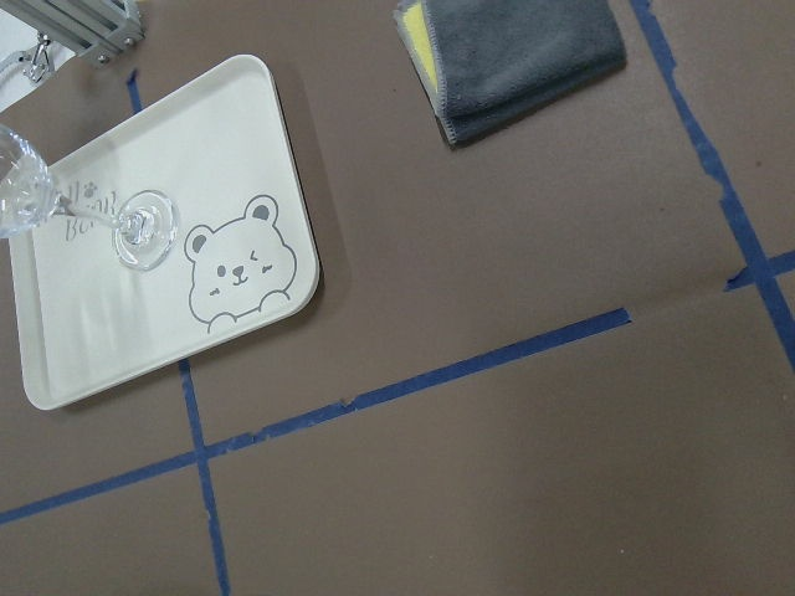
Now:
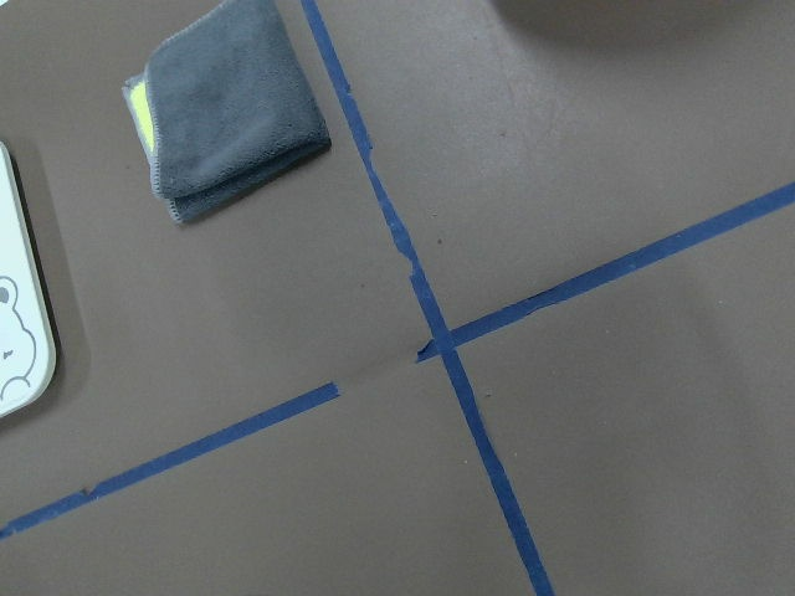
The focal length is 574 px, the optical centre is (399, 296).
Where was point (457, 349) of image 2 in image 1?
[778, 278]
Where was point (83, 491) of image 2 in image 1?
[341, 402]
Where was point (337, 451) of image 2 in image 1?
[626, 379]
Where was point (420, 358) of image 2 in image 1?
[730, 286]
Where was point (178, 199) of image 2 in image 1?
[456, 118]
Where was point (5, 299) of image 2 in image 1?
[265, 217]
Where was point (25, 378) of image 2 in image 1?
[284, 291]
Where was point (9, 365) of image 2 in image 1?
[268, 279]
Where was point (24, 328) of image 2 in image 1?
[284, 244]
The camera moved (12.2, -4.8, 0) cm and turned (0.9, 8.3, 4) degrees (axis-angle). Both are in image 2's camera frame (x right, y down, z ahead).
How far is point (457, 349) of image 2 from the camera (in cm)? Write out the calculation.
Same point in image 1: (778, 278)
Lens distortion: small
Corrected for the turn = (778, 278) rotated by (-0.9, -8.3, -4) degrees = (667, 267)
Parallax in x = 667 - 457 = 210 px
Pixels from centre = 667 - 399 = 268 px
Depth = (focal length * move right - pixels from centre * move ahead) / parallax = (574 * 12.2 - 268 * 0) / 210 = (7002.8 - 0) / 210 = 7002.8 / 210 = 33.3 cm
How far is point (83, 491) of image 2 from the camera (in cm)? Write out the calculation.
Same point in image 1: (341, 402)
Lens distortion: small
Corrected for the turn = (341, 402) rotated by (-0.9, -8.3, -4) degrees = (263, 421)
Parallax in x = 263 - 83 = 180 px
Pixels from centre = 263 - 399 = -136 px
Depth = (focal length * move right - pixels from centre * move ahead) / parallax = (574 * 12.2 - (-136) * 0) / 180 = (7002.8 - 0) / 180 = 7002.8 / 180 = 38.9 cm
